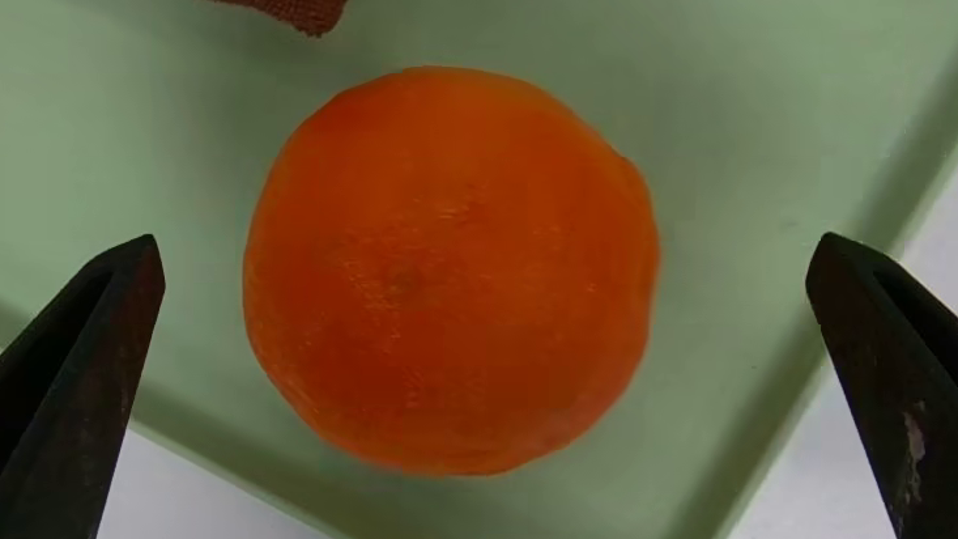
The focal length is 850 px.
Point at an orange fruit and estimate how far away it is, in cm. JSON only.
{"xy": [451, 270], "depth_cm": 12.5}
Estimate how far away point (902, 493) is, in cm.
9.4
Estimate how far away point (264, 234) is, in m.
0.14
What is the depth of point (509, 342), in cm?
12.7
